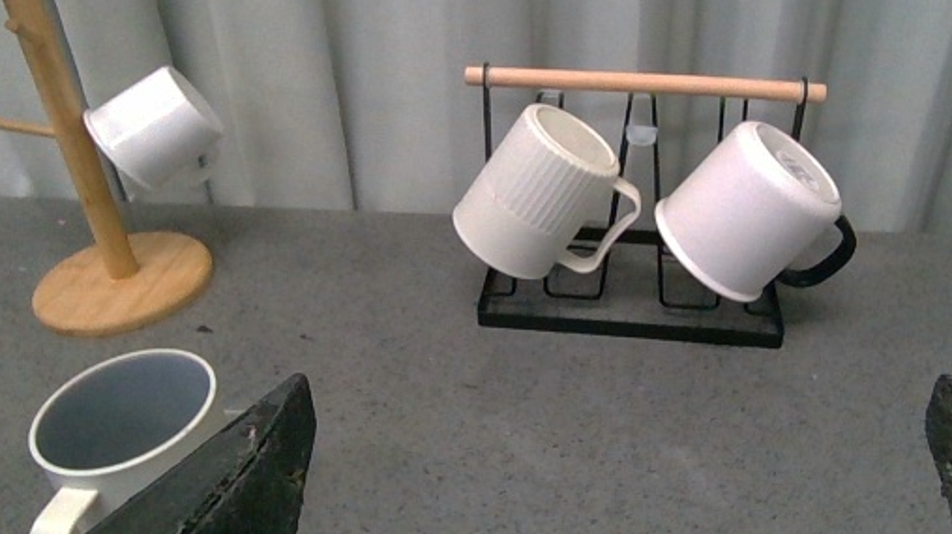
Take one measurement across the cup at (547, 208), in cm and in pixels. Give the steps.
True span: about 11.5 cm
Edges: (502, 272), (599, 137)
Apparent span = sqrt((599 - 502)^2 + (272 - 137)^2) = 166 px
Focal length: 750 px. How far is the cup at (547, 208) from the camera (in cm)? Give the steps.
Depth = focal length * true span / apparent span = 750 * 11.5 / 166 = 52.0 cm
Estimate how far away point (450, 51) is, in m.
0.62
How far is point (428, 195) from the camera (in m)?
0.71
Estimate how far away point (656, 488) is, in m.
0.43
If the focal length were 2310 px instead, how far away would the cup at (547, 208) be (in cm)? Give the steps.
Depth = focal length * true span / apparent span = 2310 * 11.5 / 166 = 160.0 cm
